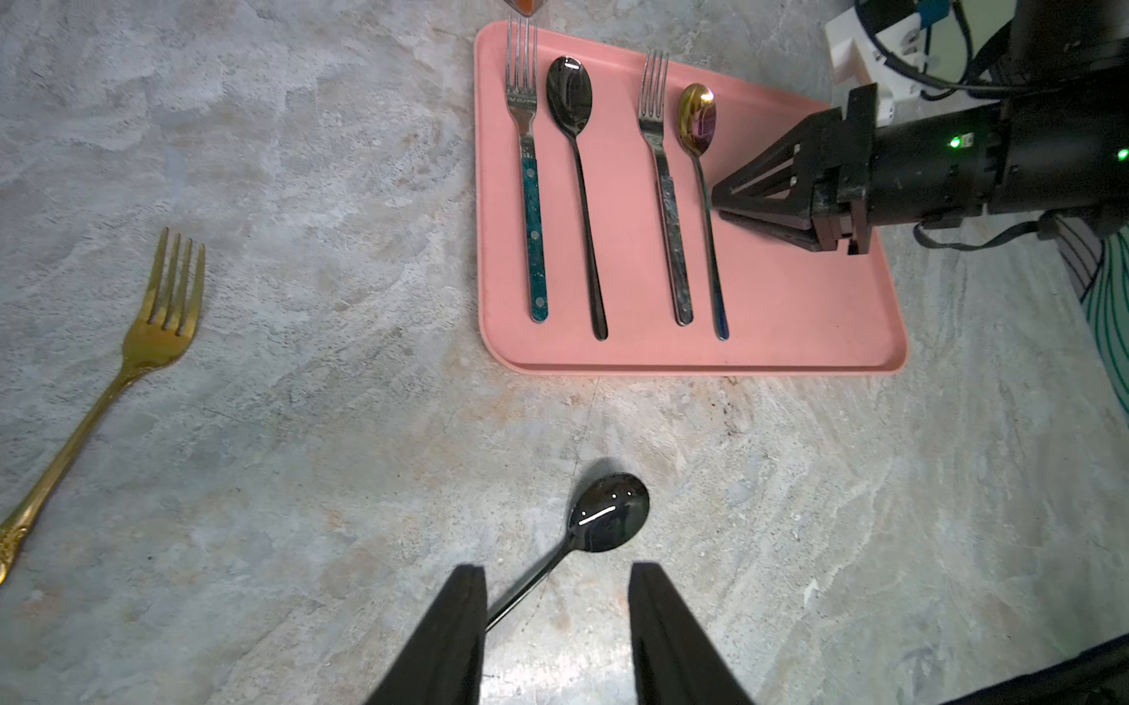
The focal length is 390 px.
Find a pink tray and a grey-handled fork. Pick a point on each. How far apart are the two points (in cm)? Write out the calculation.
Pink tray: pixel (813, 312), depth ≈ 34.4 cm
Grey-handled fork: pixel (652, 91), depth ≈ 35.0 cm
Offset in the image plane ≈ 23.0 cm
Depth offset = 35.0 - 34.4 = 0.6 cm
Straight-line distance = √(offset in the image plane² + depth offset²) = √(23.0² + 0.6²) = 23.0 cm
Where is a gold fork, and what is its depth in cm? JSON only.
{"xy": [162, 329], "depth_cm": 20.6}
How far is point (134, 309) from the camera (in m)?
0.208
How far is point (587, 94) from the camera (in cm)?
31.3
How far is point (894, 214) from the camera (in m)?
0.257
